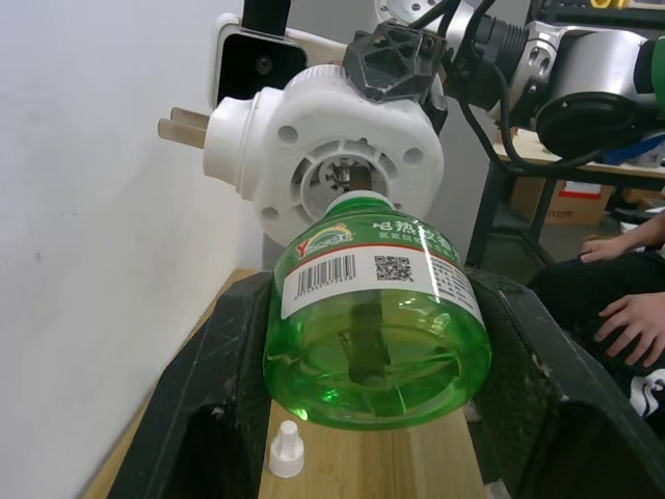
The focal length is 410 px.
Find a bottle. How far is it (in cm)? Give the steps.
Location: (377, 342)
Edges: (271, 301), (482, 323)
Size in pixels = √((482 − 271)² + (323 − 301)²) = 212 px
True size ≈ 3.8 cm
Distance = focal length × true size / size in pixels = 410 × 3.8 / 212 = 7.3 cm
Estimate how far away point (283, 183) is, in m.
0.12
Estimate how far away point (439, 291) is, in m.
0.07
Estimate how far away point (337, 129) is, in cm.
11.4
